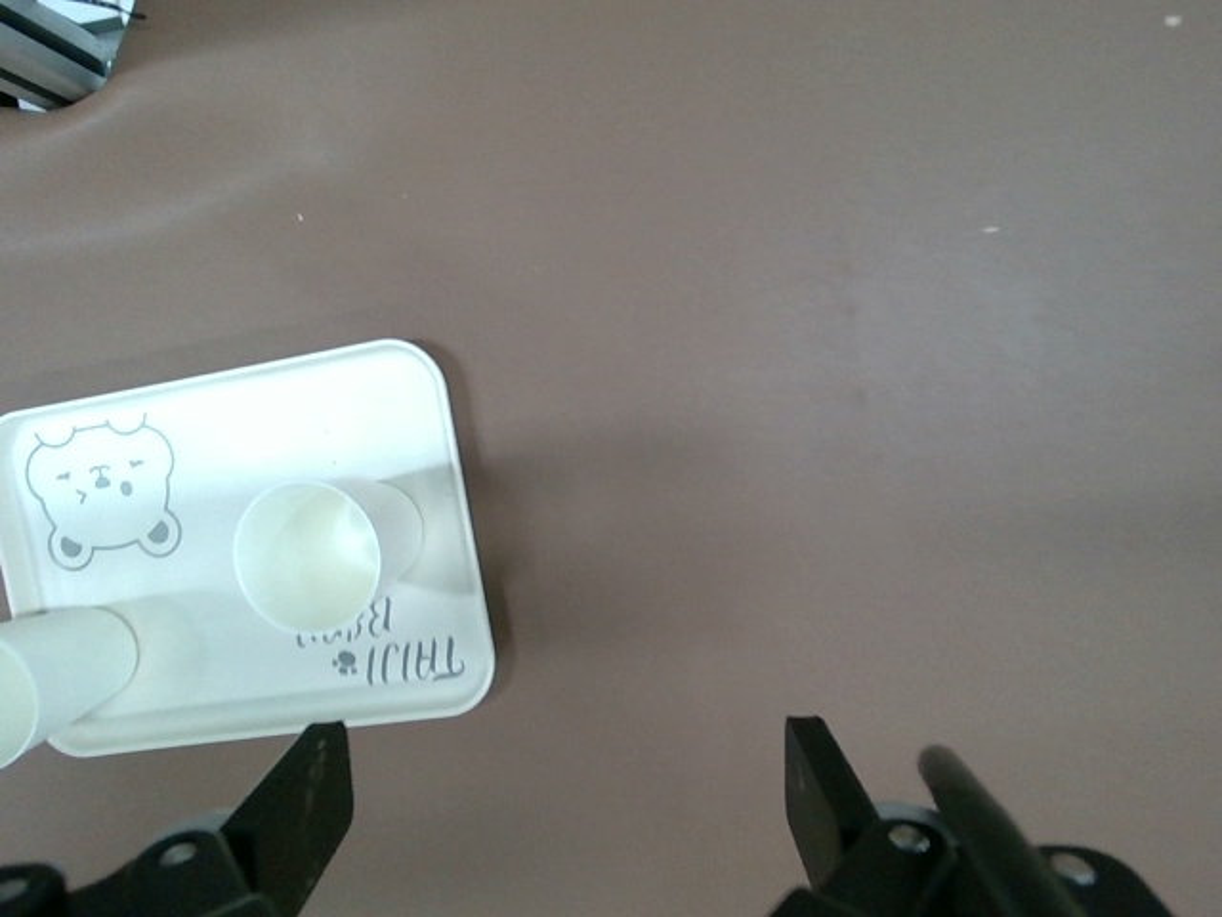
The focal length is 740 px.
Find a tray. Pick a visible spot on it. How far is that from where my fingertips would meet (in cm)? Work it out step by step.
Where the fingertips would meet: at (567, 730), depth ≈ 16.4 cm
Tray: at (428, 430), depth ≈ 42.7 cm
Ahead = object depth − fingertip depth = 42.7 − 16.4 = 26.3 cm
Right of the fingertips ≈ -9.7 cm
Down from the fingertips ≈ -7.8 cm
Distance = √(ahead² + right² + down²) = √(26.3² + (-9.7)² + (-7.8)²) = 29.1 cm
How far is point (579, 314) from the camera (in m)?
0.413
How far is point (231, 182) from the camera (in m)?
0.435
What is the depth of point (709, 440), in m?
0.409
